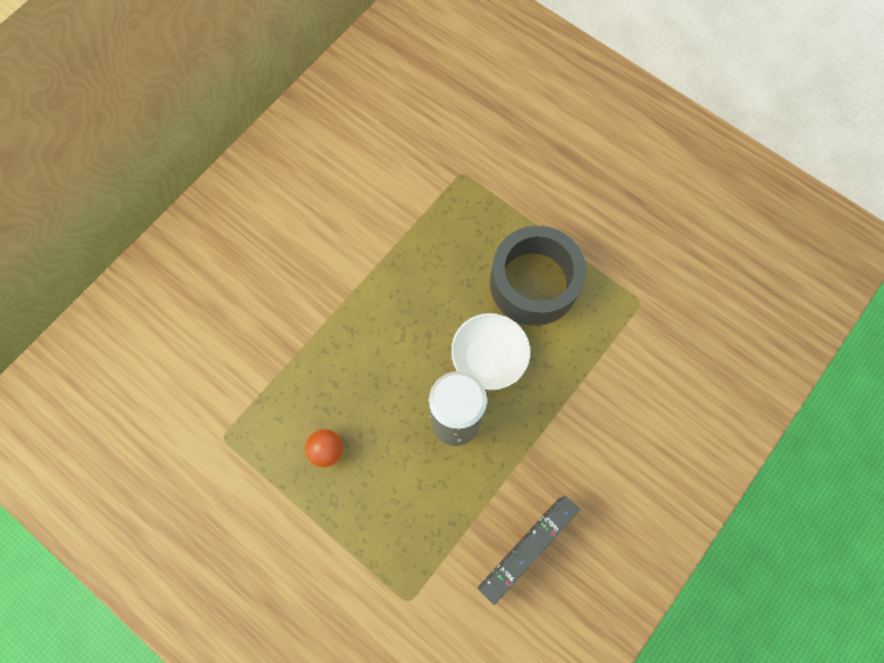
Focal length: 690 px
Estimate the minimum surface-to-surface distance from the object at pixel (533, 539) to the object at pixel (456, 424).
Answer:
108 millimeters
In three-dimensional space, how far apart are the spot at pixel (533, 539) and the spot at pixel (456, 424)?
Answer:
152 millimeters
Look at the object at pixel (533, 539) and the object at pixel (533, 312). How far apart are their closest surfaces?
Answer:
193 millimeters
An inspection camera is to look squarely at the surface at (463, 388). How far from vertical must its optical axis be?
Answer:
0°
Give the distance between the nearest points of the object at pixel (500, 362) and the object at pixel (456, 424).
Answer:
14 millimeters
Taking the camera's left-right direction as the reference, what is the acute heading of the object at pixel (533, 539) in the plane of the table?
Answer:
45°
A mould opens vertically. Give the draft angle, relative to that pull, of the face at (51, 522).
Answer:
90°
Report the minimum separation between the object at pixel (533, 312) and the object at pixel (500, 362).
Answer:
9 millimeters
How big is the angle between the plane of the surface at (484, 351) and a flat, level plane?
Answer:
0°
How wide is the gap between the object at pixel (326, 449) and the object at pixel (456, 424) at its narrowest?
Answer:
96 millimeters
